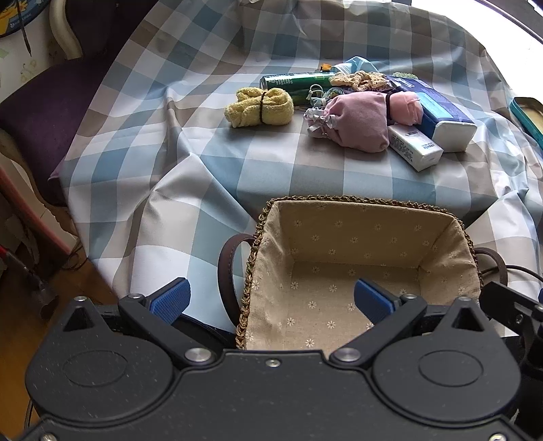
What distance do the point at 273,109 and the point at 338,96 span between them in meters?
0.092

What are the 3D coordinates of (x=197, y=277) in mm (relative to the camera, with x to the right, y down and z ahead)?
(-70, 52, 220)

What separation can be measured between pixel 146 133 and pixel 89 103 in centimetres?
22.1

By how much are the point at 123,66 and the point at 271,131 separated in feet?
1.356

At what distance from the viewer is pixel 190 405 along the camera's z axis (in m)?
0.041

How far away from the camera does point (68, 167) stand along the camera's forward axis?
355 millimetres

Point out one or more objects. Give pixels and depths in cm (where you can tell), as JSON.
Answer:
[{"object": "lined basket", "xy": [359, 217], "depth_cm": 26.9}, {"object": "yellow towel roll", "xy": [255, 107], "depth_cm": 32.7}, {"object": "green tube", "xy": [295, 84], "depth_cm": 36.3}, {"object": "blue-and-white tissue pack", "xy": [447, 122], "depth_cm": 27.3}, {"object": "small white box", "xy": [415, 147], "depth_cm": 28.1}, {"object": "checked cloth", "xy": [190, 142]}]

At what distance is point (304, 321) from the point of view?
0.274 metres

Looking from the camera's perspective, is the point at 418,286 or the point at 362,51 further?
the point at 362,51

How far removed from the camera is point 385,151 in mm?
317

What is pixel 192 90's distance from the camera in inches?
18.74

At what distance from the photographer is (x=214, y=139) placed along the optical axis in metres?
0.348

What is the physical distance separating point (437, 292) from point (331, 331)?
13.8 centimetres

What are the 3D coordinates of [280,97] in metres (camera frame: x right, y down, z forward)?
(0.008, -0.172, 0.322)

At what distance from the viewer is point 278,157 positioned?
0.318m

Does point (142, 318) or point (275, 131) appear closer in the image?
point (142, 318)

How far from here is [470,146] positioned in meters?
0.332

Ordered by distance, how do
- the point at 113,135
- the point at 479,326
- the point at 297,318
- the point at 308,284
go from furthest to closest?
1. the point at 113,135
2. the point at 308,284
3. the point at 297,318
4. the point at 479,326
